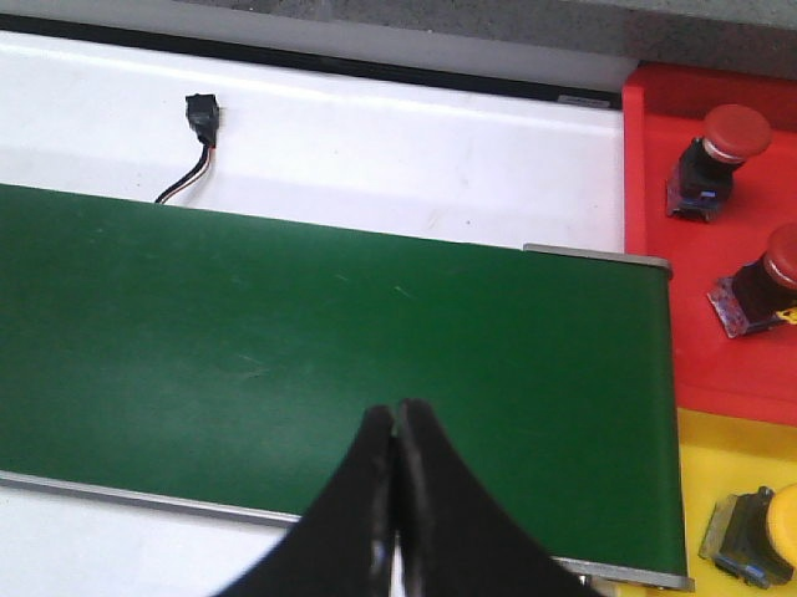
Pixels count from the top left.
To get the yellow button located at 781,516 onto the red tray located at 742,376, is the required image direction down or up?
A: up
B: down
A
If someone slid the red button located at 737,129 over to the yellow tray located at 729,454, would it travel up or down in the frame?
A: up
B: down
B
i'm wondering: would 0.5 metres forward take the fingertips past the red tray located at 742,376?
A: No
B: Yes
B
Quick question: if the gripper goes left, does it move away from the yellow tray located at 729,454?
A: Yes
B: No
A
If the goal is to move the gripper away from the yellow button located at 781,516, is the correct sideways direction left or right?
A: right
B: left
B
